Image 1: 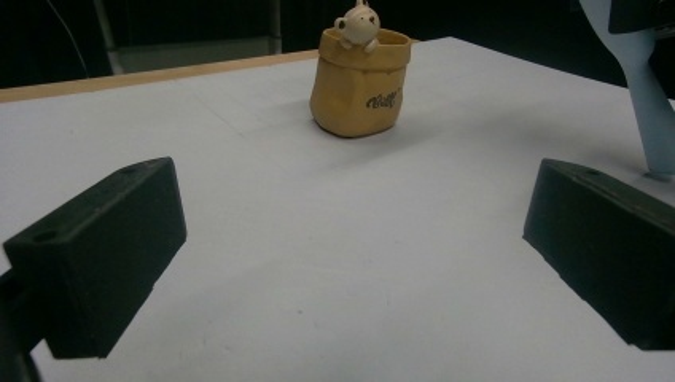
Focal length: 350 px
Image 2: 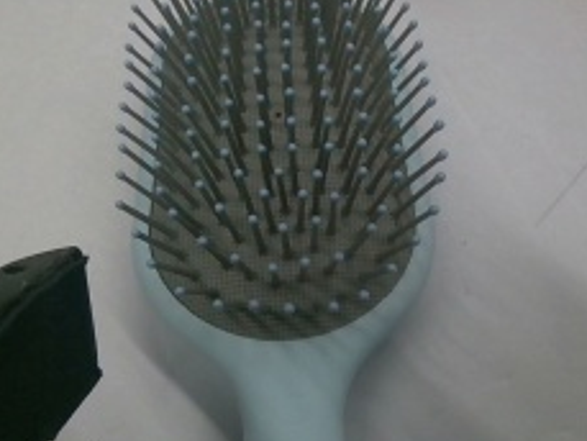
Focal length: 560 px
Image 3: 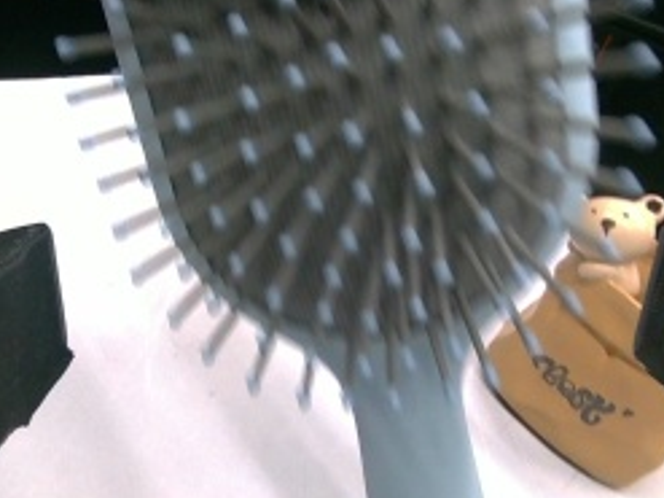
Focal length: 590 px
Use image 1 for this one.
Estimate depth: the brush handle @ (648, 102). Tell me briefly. The depth is 10.0 inches.
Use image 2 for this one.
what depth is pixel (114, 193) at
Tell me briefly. 6.2 inches, roughly.
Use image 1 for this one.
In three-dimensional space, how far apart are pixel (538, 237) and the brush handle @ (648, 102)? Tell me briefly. My estimate is 10.3 inches.
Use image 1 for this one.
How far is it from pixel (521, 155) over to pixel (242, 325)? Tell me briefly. Estimated: 10.7 inches.
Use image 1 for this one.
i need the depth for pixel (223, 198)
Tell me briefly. Its depth is about 8.7 inches.
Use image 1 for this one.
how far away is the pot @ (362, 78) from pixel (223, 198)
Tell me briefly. roughly 5.5 inches
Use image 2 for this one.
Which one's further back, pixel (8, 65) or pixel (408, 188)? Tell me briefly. It would be pixel (8, 65).
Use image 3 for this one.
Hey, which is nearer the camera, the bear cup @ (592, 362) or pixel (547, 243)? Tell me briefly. The nearer one is pixel (547, 243).
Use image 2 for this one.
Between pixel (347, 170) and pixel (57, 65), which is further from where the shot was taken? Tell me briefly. Pixel (57, 65) is farther.
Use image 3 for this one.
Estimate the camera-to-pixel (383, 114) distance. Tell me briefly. Approximately 3.7 inches.
